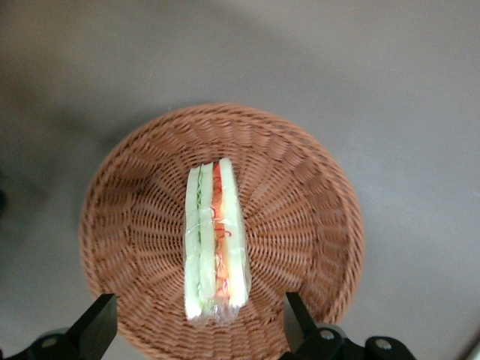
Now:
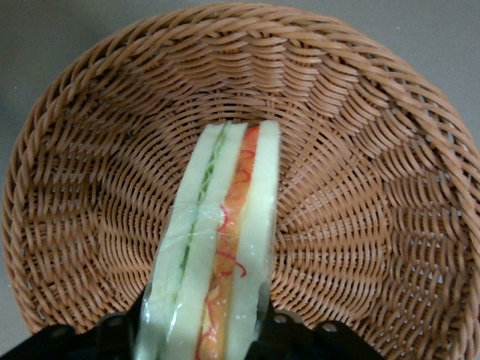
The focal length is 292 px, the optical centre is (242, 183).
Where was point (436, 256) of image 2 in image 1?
[328, 201]
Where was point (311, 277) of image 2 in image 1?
[273, 240]
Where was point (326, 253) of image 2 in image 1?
[276, 223]
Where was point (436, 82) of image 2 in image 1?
[300, 108]
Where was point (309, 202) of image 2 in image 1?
[255, 196]
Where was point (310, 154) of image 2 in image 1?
[246, 169]
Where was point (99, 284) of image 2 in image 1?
[146, 292]
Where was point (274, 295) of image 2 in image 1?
[255, 259]
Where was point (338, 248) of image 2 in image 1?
[281, 217]
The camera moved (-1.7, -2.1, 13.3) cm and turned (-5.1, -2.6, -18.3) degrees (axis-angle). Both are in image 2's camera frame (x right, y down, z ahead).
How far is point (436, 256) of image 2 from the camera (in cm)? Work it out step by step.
In image 1: (328, 201)
Lens distortion: small
Without the rotation = (328, 201) rotated by (5.1, 2.6, 18.3) degrees = (336, 204)
Shift in x = 336 - 436 = -100 px
Pixels from centre = 336 - 242 = 94 px
Depth = (focal length * move right - pixels from centre * move ahead) / shift = (292 * (-1.7) - 94 * 13.3) / (-100) = (-496.4 - 1250.2) / (-100) = -1746.6 / (-100) = 17.5 cm
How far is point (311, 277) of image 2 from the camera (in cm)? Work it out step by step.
In image 1: (273, 240)
Lens distortion: small
Without the rotation = (273, 240) rotated by (5.1, 2.6, 18.3) degrees = (270, 223)
Shift in y = 223 - 277 = -54 px
Pixels from centre = 223 - 183 = 40 px
Depth = (focal length * move down - pixels from centre * move ahead) / shift = (292 * (-2.1) - 40 * 13.3) / (-54) = (-613.2 - 532) / (-54) = -1145.2 / (-54) = 21.2 cm
